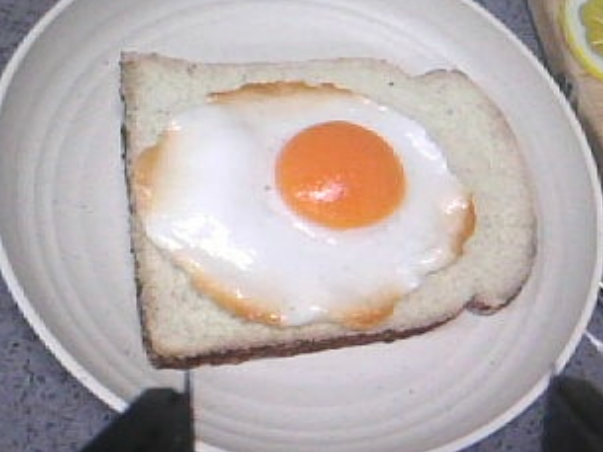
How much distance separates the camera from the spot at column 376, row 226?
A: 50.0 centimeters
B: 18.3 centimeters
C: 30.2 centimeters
C
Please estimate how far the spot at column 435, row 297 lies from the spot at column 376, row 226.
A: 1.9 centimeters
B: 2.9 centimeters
B
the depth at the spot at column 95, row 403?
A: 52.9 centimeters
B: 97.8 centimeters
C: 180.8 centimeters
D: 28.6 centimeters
D
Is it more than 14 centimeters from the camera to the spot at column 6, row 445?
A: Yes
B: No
A
